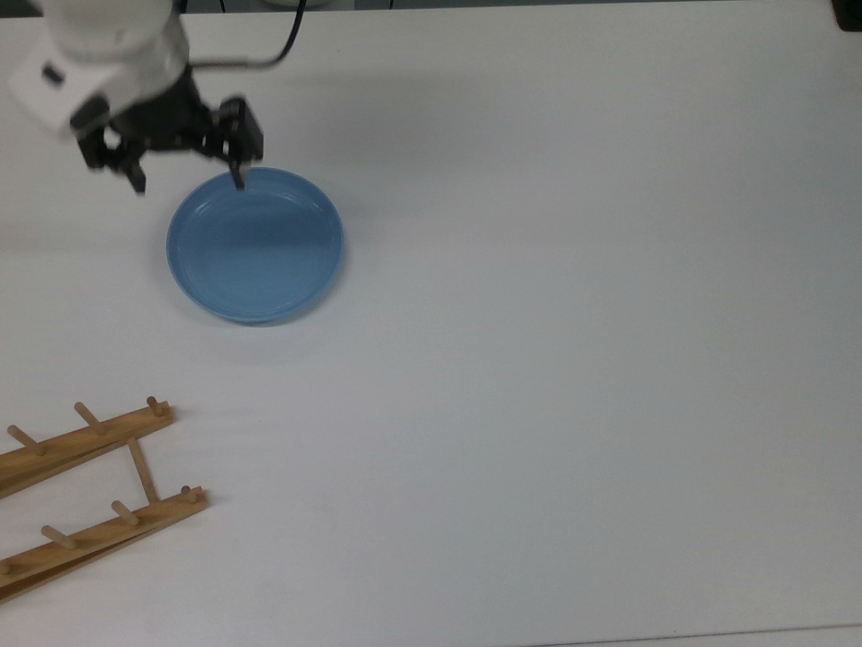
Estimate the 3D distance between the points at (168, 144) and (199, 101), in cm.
5.6
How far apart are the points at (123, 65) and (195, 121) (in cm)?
11.2
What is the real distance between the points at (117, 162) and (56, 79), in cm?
15.5
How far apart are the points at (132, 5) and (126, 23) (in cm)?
1.3
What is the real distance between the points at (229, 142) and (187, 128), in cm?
5.6
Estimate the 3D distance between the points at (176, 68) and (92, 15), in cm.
8.3
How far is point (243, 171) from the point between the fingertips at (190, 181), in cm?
5.9
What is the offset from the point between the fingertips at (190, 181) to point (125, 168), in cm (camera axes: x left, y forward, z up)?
4.8, -4.2, 0.5
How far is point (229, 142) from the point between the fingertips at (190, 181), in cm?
6.5
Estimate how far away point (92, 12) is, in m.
0.515
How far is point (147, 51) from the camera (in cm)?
55.8
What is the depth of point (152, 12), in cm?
54.4
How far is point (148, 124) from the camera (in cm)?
62.7
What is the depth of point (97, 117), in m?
0.578
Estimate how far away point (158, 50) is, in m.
0.565
